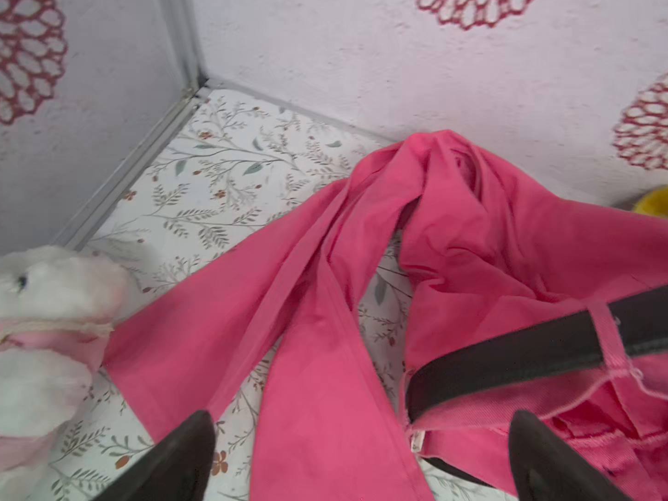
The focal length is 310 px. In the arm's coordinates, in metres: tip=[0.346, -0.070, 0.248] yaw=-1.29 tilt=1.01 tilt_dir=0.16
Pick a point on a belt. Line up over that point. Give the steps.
Belt: at (567, 345)
Going straight down, the gripper lands at: (320, 438)
Error right in the image ≈ 0.118 m
Error up in the image ≈ 0.038 m
Image right, in the arm's axes = (cos(yaw), sin(yaw)) = (cos(-1.29), sin(-1.29)) = (0.277, -0.961)
Image up, in the arm's axes = (-sin(yaw), cos(yaw)) = (0.961, 0.277)
Move = error right × image right + error up × image up = 0.118 × (0.277, -0.961) + 0.038 × (0.961, 0.277) = (0.069, -0.103) m
New position = tip + move = (0.346, -0.070) + (0.069, -0.103) = (0.415, -0.173) m
Distance to move = √(0.069² + (-0.103)²) = 0.124 m
Already lined up (within 0.02 m)? 0.124 ≥ 0.02, so no
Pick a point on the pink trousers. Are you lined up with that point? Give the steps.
Pink trousers: at (328, 313)
Going straight down, the gripper lands at: (320, 438)
Error right in the image ≈ -0.002 m
Error up in the image ≈ 0.102 m
Image right, in the arm's axes = (cos(yaw), sin(yaw)) = (cos(-1.29), sin(-1.29)) = (0.277, -0.961)
Image up, in the arm's axes = (-sin(yaw), cos(yaw)) = (0.961, 0.277)
Move = error right × image right + error up × image up = -0.002 × (0.277, -0.961) + 0.102 × (0.961, 0.277) = (0.097, 0.030) m
New position = tip + move = (0.346, -0.070) + (0.097, 0.030) = (0.443, -0.040) m
Distance to move = √(0.097² + 0.030²) = 0.102 m
Lined up (within 0.02 m)? 0.102 ≥ 0.02, so no
